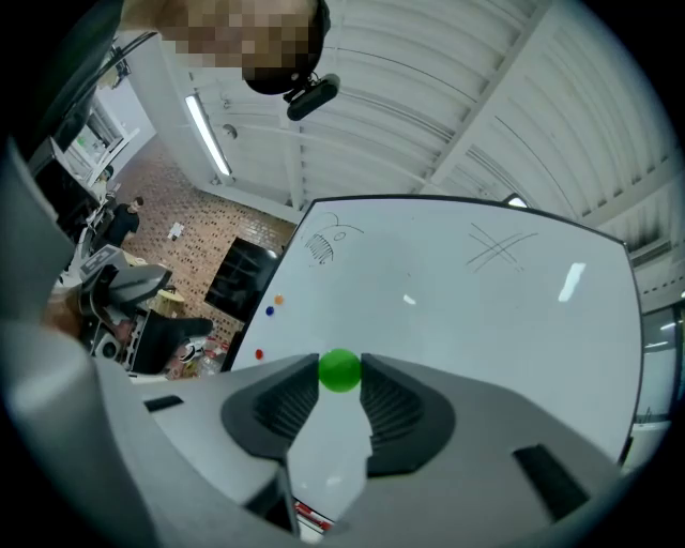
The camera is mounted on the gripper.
(1) Please verify whether the lens is less than 200 millimetres from the point at (462, 240). Reply YES or NO.
Solution: NO
(2) what is distance between the small green magnet at (339, 369) and the point at (234, 265)
In millimetres, please. Just the number.
Solution: 1694
(3) distance camera the point at (308, 361)
In millimetres, please. Just the number.
Solution: 99
(4) Please report how much more distance separates the camera from the point at (214, 360) than from the point at (452, 243). In millimetres, please. Just the number.
Solution: 1009
(5) Camera-to-small green magnet at (339, 369) range, in millimetres? Just the number.
Solution: 103
